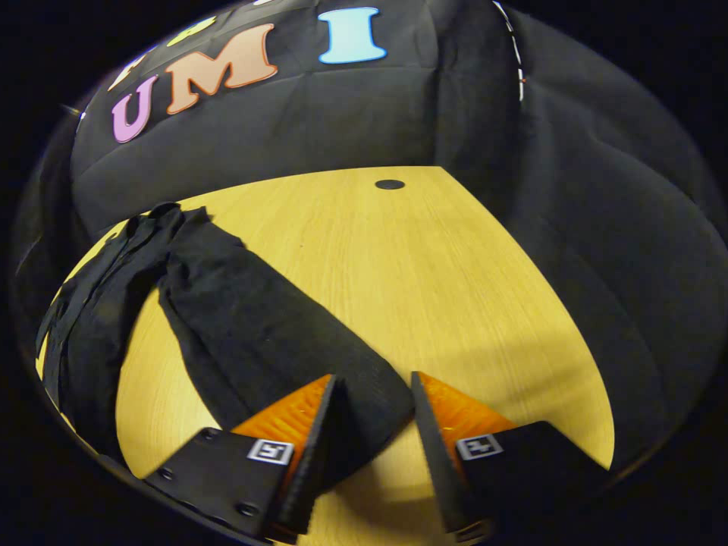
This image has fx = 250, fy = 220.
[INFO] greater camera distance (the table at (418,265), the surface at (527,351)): The table at (418,265).
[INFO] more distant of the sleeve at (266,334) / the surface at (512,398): The sleeve at (266,334).
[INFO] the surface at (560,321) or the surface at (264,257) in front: The surface at (560,321).
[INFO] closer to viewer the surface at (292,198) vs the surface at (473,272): The surface at (473,272).
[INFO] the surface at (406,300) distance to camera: 21.2 centimetres.
